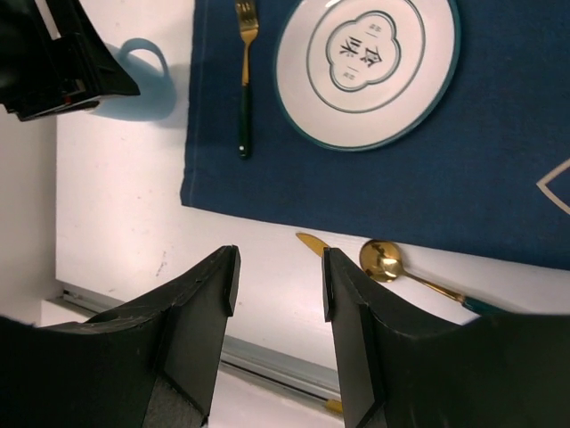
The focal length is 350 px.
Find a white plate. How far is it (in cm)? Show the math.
Pixel: (365, 67)
Endpoints: (276, 75), (451, 75)
Size in the image = 451 − 276 = 175 px
Physical size ≈ 17.5 cm
Distance from the camera = focal length × physical size ÷ size in the image = 350 × 17.5 ÷ 175 = 35.0 cm
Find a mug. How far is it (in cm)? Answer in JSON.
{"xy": [155, 102], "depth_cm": 43.5}
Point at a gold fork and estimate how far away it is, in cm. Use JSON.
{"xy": [246, 27], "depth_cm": 40.3}
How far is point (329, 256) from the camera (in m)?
0.138
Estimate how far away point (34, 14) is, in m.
0.262
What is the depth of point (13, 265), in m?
0.581
